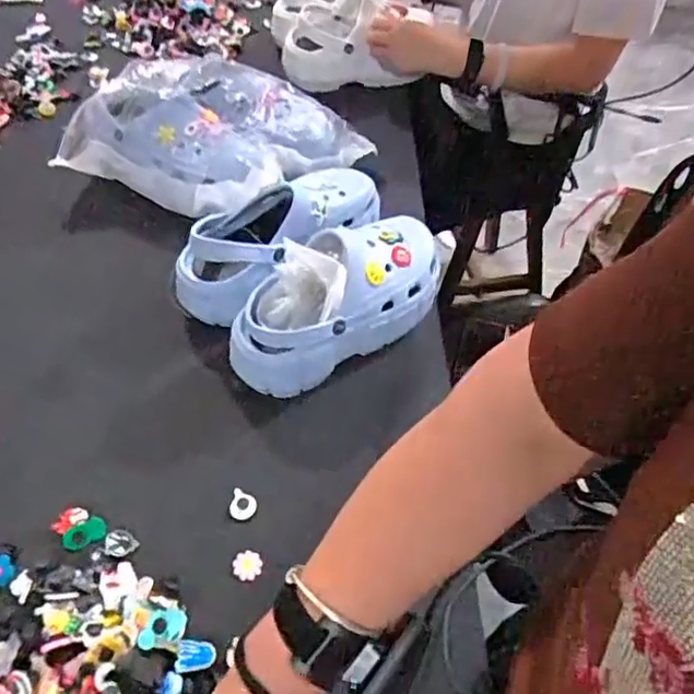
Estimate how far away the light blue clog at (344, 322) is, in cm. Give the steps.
Endpoints: (228, 362), (435, 242)
Actual size ≈ 25.1 cm
Size in pixels = √((435 - 228)² + (362 - 242)²) = 239 px
Focal length ≈ 680 px
Distance from the camera = focal length × actual size / size in pixels = 680 × 25.1 / 239 = 71.4 cm
